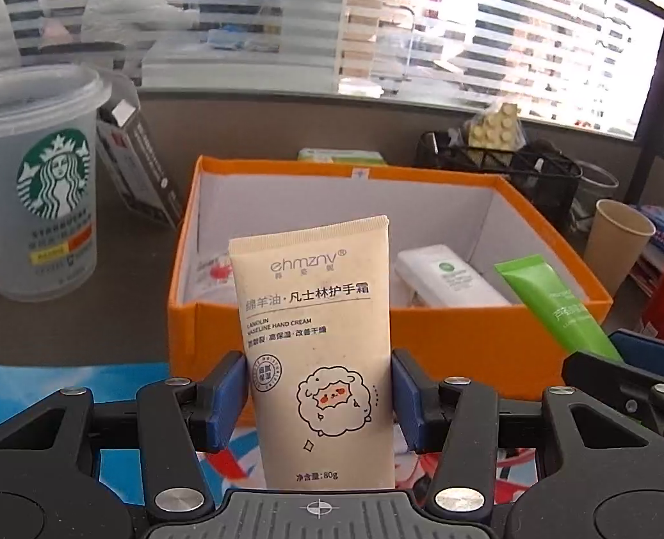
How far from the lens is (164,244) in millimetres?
456

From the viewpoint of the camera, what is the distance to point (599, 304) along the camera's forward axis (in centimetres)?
28.6

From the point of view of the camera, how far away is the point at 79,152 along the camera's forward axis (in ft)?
1.057

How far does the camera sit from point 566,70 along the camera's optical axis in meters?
0.540

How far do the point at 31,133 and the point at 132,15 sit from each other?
0.211 m

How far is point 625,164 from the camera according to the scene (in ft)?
2.097

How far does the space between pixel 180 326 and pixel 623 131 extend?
2.259ft

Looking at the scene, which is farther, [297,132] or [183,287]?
[297,132]

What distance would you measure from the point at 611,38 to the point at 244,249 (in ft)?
2.080

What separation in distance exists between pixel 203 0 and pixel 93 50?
0.128 meters

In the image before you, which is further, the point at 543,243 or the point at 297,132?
the point at 297,132

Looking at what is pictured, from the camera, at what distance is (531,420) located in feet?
0.301

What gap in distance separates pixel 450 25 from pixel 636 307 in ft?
1.286

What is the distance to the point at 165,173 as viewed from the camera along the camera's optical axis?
0.434 meters

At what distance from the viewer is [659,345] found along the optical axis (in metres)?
0.180

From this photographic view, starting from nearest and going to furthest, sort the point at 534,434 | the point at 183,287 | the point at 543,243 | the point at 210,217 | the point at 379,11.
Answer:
the point at 534,434
the point at 183,287
the point at 543,243
the point at 210,217
the point at 379,11

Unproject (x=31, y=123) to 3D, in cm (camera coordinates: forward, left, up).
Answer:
(27.1, 20.7, 9.8)

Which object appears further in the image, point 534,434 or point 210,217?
point 210,217

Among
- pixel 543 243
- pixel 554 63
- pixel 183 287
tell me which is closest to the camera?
pixel 183 287

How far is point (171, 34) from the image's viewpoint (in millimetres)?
428

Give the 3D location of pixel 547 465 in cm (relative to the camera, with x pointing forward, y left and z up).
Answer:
(7.9, -4.1, -3.8)

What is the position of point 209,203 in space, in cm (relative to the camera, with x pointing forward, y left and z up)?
(41.0, 10.9, 5.8)
